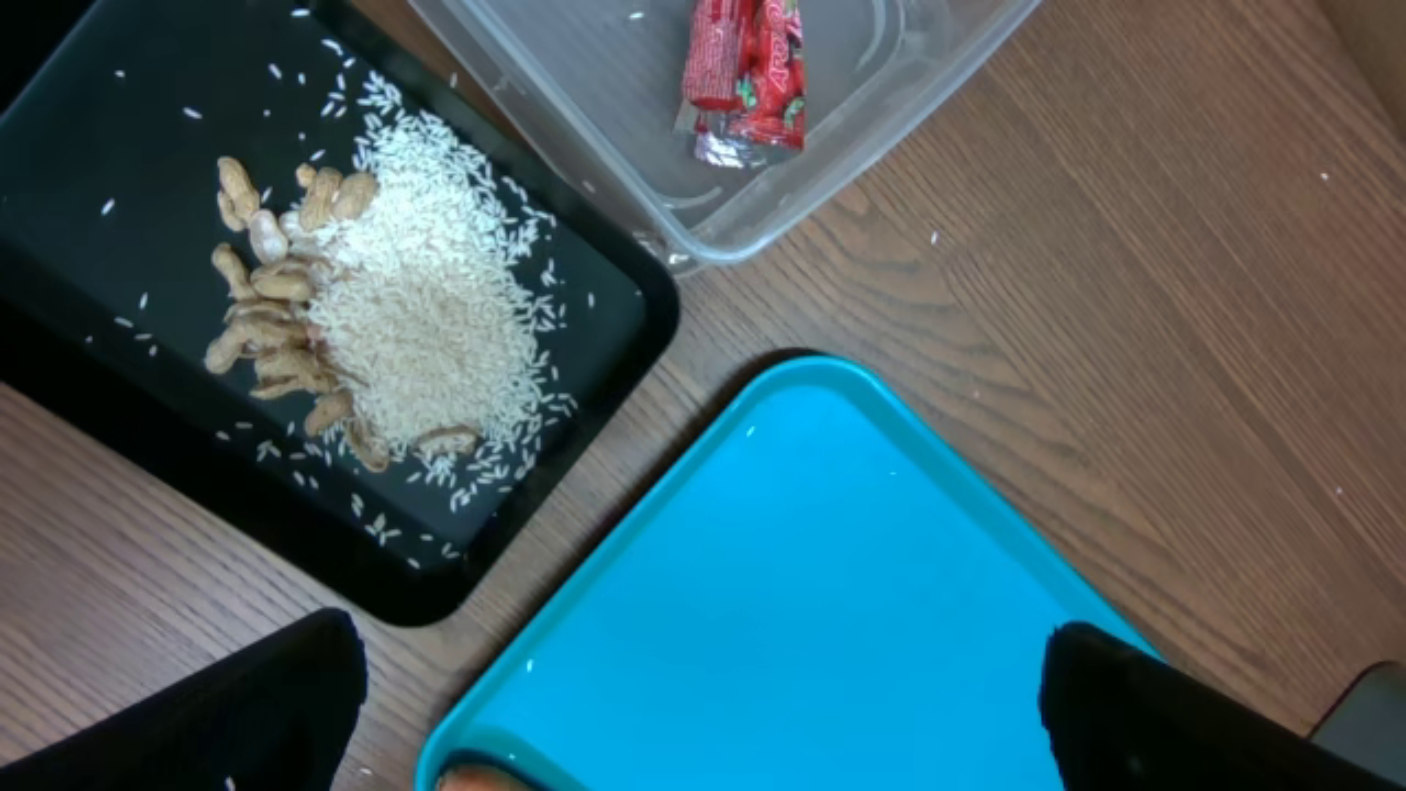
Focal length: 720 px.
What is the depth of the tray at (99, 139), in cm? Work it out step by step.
Physical size ≈ 19.3 cm
Edge pixels: (145, 466), (447, 88)
Size in pixels = √((447 − 145)² + (466 − 88)²) = 484 px
Depth = focal length × physical size ÷ size in pixels = 720 × 19.3 ÷ 484 = 28.7 cm
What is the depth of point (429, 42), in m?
0.30
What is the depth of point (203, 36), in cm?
28.7
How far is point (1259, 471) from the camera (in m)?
0.41
